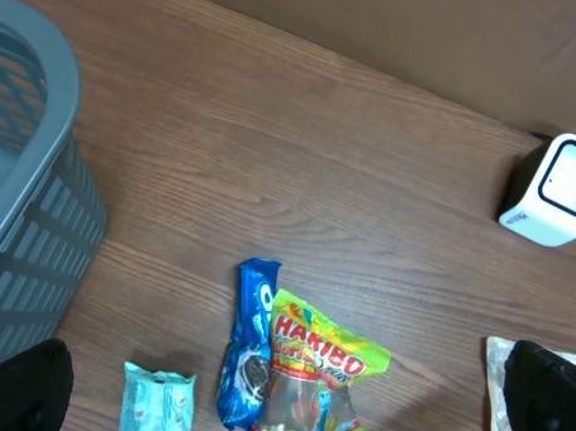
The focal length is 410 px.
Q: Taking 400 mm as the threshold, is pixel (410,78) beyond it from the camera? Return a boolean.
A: true
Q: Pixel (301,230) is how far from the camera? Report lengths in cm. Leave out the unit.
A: 52.6
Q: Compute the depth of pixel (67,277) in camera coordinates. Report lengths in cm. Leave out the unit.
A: 39.9
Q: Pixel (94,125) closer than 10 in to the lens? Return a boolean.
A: false
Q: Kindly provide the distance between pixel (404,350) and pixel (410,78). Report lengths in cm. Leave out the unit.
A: 39.0
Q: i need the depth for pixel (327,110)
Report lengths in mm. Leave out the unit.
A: 581
